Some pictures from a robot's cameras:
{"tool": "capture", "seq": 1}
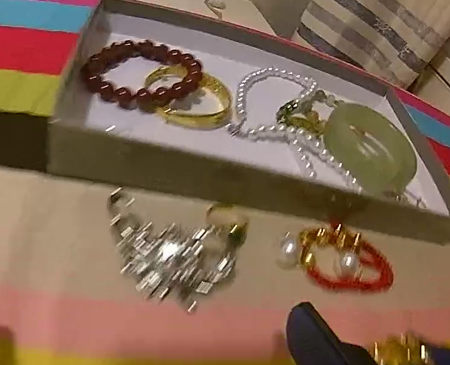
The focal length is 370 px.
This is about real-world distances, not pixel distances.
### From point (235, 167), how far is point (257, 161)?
Measured in 3D, the distance from point (235, 167) to point (257, 161) is 5.6 centimetres.

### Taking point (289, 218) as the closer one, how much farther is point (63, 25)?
The distance from the camera to point (63, 25) exceeds that to point (289, 218) by 6.3 centimetres.

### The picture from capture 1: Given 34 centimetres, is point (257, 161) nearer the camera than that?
Yes

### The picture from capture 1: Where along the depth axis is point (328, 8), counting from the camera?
The camera is separated from point (328, 8) by 76.1 centimetres.

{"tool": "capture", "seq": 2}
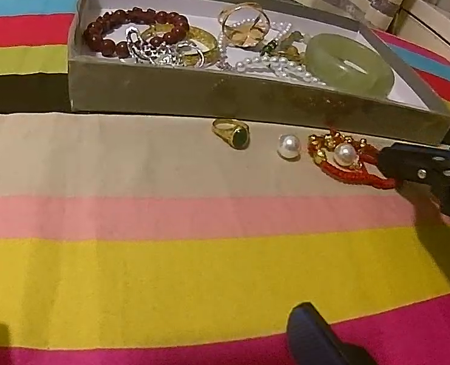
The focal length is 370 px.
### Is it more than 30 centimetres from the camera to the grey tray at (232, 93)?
No

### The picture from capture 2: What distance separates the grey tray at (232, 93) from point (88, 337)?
The grey tray at (232, 93) and point (88, 337) sit about 14.8 centimetres from each other.

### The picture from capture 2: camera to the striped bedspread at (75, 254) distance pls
As far as I can tell, the striped bedspread at (75, 254) is 13.5 centimetres from the camera.

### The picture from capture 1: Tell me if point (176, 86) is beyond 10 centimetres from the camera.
Yes

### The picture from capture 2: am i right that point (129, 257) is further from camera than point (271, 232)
No

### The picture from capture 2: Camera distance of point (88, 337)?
Point (88, 337) lies at roughly 11.4 centimetres from the camera.

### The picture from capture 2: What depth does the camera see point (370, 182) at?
The camera is separated from point (370, 182) by 21.5 centimetres.

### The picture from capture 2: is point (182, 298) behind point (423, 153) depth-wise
No

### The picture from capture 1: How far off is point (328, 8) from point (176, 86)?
The distance separating point (176, 86) and point (328, 8) is roughly 68.8 centimetres.

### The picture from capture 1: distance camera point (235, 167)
Along the camera's viewing axis, point (235, 167) is 17.5 centimetres out.

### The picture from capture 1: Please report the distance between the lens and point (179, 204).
Point (179, 204) lies at roughly 18.3 centimetres from the camera.

